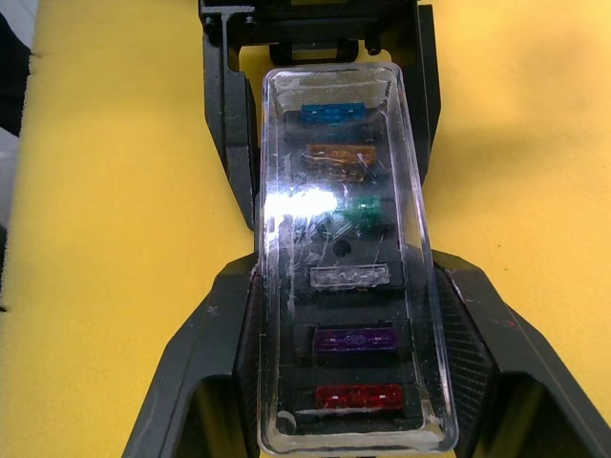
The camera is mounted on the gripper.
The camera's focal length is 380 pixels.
Euclidean the surface at (538, 209)–the surface at (31, 84): 20.2 centimetres
Euclidean the surface at (276, 252)–the surface at (128, 191): 7.3 centimetres
Euclidean the surface at (348, 134)–the surface at (401, 16): 5.4 centimetres
the surface at (128, 191) depth value: 13.0 centimetres
depth reading for the surface at (31, 84): 15.1 centimetres
more remote of the surface at (276, 252) and the surface at (538, 209): The surface at (538, 209)
the surface at (348, 134) depth: 10.1 centimetres
